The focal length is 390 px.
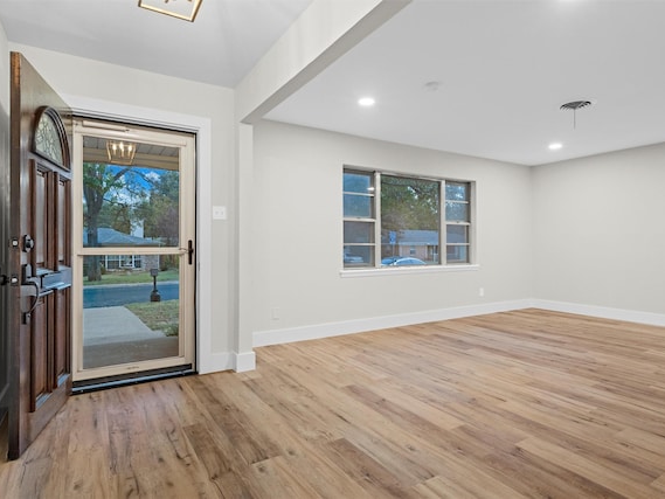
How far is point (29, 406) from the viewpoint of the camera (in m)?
2.22

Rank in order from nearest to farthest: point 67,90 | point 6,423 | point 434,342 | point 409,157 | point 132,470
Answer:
point 132,470
point 6,423
point 67,90
point 434,342
point 409,157

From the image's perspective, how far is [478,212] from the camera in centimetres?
622

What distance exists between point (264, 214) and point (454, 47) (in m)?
2.54

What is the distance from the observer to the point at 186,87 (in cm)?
336

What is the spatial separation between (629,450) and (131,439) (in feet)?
8.98

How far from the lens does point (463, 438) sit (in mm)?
2231

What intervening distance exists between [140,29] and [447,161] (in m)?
4.40

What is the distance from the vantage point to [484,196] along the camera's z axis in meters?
6.28

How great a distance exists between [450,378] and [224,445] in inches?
74.9

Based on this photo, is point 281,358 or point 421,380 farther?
point 281,358

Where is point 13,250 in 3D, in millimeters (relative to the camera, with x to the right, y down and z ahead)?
(-1632, 6, 2076)

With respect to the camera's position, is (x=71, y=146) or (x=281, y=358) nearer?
(x=71, y=146)

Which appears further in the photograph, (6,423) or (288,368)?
(288,368)

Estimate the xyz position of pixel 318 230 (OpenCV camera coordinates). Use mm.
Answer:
(-164, -224, 4746)

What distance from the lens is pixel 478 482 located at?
182cm

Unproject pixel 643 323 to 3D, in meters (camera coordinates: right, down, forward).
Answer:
(4.33, 1.03, 5.36)

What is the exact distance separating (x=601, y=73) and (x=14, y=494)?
4.55 metres

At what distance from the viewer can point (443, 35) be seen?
2581mm

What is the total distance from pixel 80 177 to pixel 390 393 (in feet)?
9.44

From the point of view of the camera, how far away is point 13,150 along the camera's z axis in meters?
2.06

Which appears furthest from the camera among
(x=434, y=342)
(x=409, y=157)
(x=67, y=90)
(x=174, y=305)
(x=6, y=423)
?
(x=409, y=157)

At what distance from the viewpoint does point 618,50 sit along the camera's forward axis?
8.99 feet
